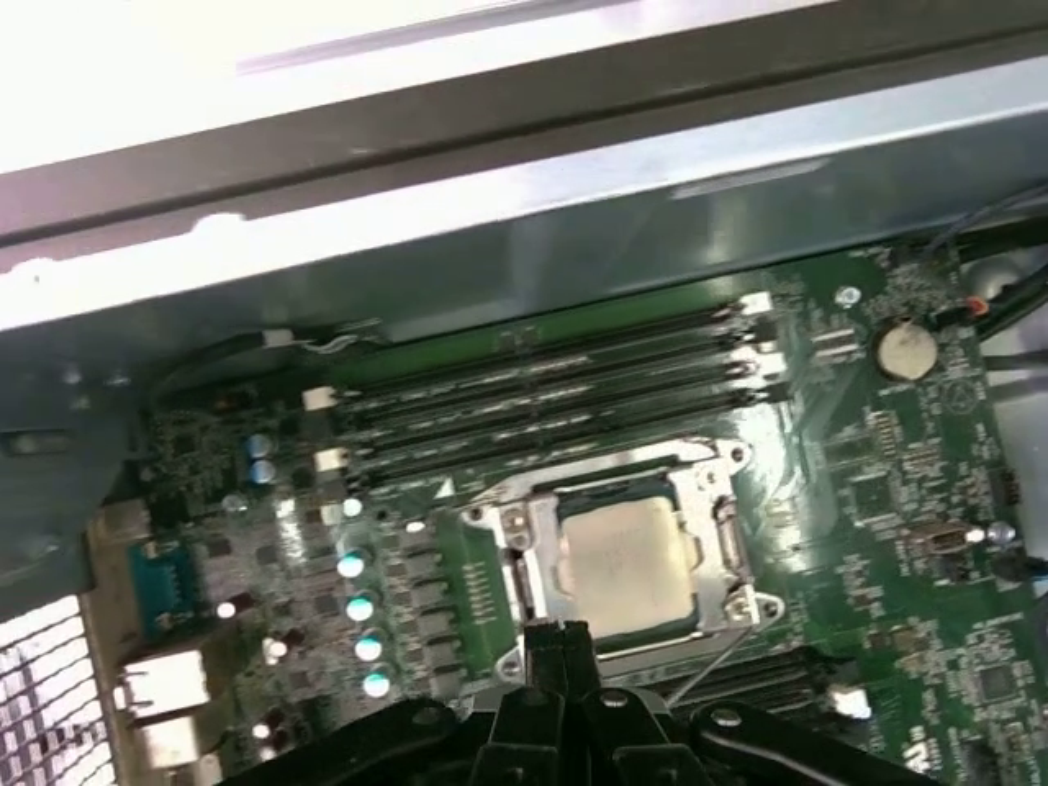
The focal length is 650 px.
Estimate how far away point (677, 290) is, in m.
0.228
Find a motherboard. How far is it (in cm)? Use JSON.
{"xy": [744, 474], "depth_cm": 22.9}
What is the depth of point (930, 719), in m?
0.228
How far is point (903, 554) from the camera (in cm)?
23.0
